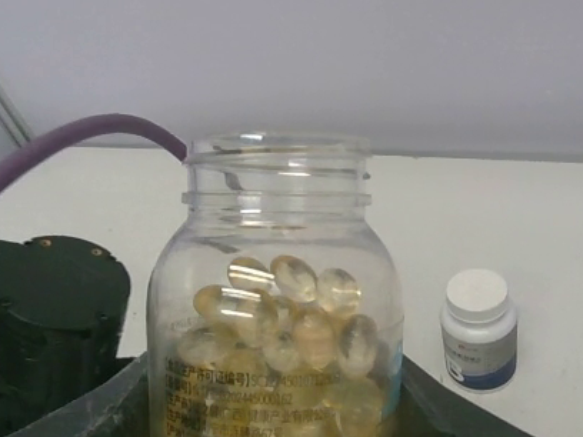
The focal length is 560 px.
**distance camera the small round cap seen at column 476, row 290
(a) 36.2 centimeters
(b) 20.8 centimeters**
(a) 36.2 centimeters

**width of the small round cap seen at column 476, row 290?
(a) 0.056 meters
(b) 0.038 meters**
(b) 0.038 meters

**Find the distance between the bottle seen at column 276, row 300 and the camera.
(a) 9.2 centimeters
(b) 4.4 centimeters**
(a) 9.2 centimeters

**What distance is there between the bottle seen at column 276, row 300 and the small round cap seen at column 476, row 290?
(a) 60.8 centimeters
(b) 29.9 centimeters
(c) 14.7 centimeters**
(b) 29.9 centimeters

